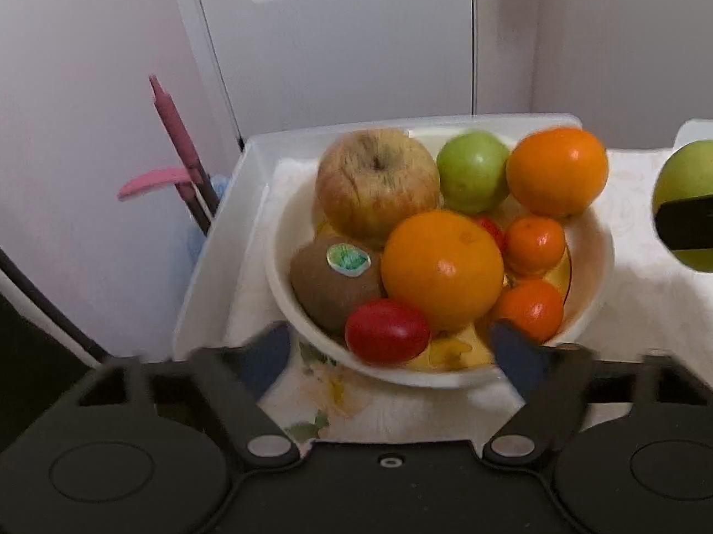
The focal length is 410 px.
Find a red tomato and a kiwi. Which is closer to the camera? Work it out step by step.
Red tomato: pixel (386, 330), depth ≈ 16.0 cm
Kiwi: pixel (328, 296), depth ≈ 19.1 cm
Comparison: 16.0 < 19.1
Closer: red tomato
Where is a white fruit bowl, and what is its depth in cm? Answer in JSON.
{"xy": [589, 238], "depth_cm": 22.3}
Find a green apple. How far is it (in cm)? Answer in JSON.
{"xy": [700, 168], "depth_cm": 12.3}
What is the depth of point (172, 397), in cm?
8.4
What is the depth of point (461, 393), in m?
0.189
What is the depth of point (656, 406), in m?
0.064
